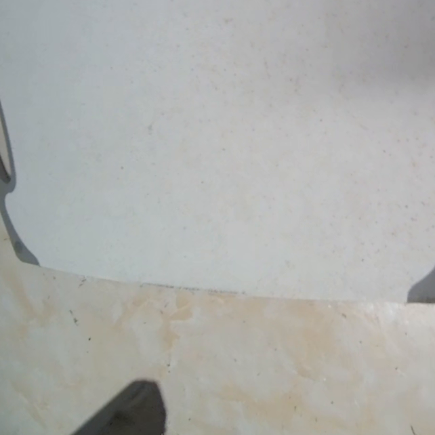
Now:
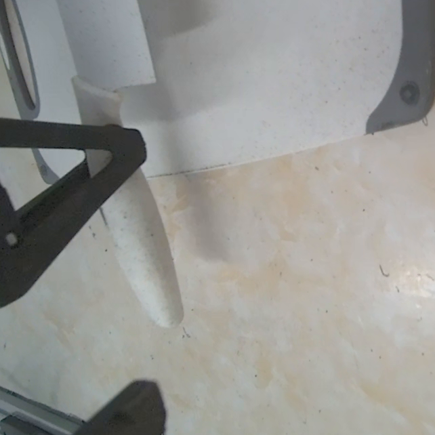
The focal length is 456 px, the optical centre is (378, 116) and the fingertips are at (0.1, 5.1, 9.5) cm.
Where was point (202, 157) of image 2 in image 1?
[211, 279]
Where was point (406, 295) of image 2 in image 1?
out of view
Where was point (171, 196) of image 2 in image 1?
[170, 304]
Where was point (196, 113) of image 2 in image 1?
[205, 234]
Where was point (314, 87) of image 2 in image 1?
[348, 242]
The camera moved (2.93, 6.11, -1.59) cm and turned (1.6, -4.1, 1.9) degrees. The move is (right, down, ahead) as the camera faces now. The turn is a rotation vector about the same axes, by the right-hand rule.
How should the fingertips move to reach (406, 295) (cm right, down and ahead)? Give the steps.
In image 1: out of view, so can't triangulate
Depth ~ 19.1 cm
Right of the camera ~ 1.2 cm
Down from the camera ~ 7.0 cm
Offset = (right, down, depth) - fingertips = (1.2, 7.0, 19.1) - (0.1, 5.1, 9.5) = (1.1, 1.9, 9.6) cm
Between the fingers? no
